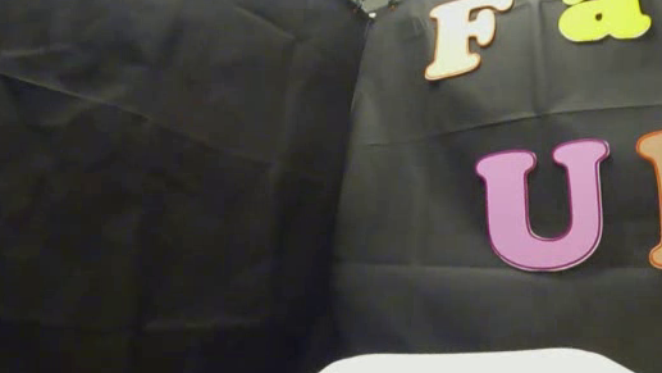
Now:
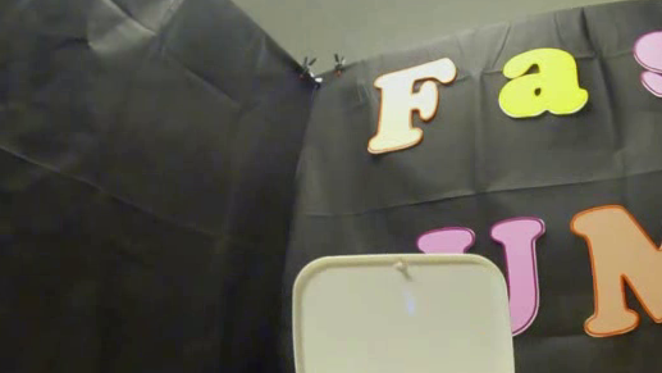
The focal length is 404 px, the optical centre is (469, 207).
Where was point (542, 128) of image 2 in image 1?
[604, 52]
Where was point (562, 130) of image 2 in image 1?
[626, 54]
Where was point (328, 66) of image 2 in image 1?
[381, 1]
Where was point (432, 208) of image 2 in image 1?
[492, 131]
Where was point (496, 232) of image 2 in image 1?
[558, 155]
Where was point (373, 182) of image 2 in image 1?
[431, 108]
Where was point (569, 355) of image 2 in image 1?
[631, 288]
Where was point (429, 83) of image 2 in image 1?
[486, 11]
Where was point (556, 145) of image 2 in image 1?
[620, 68]
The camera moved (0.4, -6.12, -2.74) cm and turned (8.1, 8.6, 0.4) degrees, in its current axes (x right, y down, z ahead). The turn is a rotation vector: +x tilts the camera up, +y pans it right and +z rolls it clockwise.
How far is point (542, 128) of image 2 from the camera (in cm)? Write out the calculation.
Same point in image 1: (604, 52)
Lens distortion: too large to triangulate
Depth by eye ≈ 89.9 cm
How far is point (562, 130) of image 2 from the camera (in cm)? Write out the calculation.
Same point in image 1: (626, 54)
Lens distortion: too large to triangulate
Depth by eye ≈ 88.0 cm
